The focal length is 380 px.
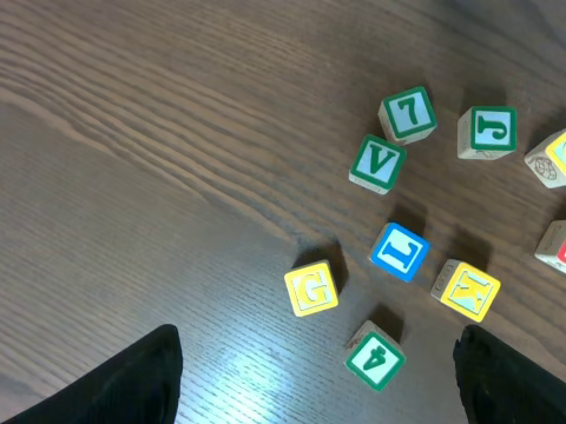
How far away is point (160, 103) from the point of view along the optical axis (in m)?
0.310

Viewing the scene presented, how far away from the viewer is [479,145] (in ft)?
0.798

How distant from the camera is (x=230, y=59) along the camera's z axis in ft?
0.998

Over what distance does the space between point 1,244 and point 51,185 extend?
6.2cm

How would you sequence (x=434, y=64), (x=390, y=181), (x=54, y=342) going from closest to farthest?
1. (x=390, y=181)
2. (x=434, y=64)
3. (x=54, y=342)

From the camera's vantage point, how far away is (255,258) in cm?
29.2

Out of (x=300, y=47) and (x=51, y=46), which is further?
(x=51, y=46)

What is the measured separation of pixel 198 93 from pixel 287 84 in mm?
70

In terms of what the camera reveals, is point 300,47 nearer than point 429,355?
No

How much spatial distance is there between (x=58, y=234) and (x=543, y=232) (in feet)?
1.212

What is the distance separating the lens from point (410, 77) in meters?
0.283

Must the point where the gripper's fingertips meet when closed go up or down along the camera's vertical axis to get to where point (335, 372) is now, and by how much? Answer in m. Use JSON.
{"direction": "down", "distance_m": 0.084}

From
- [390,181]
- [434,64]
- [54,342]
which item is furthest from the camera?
[54,342]

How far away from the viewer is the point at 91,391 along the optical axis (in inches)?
2.57

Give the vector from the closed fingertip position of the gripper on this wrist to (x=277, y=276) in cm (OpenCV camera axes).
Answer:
(-1.1, 1.4, 19.4)

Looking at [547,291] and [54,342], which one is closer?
[547,291]

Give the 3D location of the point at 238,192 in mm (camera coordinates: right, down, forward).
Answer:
(-33, -15, 297)

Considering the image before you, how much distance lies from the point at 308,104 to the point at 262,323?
0.169 m

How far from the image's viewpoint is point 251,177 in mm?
296

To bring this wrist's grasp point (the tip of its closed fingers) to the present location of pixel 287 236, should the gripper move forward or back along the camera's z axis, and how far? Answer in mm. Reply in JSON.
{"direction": "forward", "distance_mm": 194}

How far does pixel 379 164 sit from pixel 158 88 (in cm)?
18.5

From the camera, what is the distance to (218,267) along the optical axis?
0.295 meters

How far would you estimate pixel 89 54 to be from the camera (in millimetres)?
322

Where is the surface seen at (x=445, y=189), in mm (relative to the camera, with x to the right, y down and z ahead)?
(120, -17, 274)

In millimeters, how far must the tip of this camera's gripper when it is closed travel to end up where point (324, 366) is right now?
203

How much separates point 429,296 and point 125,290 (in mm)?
230

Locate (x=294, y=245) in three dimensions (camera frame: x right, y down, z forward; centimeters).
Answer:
(0.9, 2.5, 28.8)
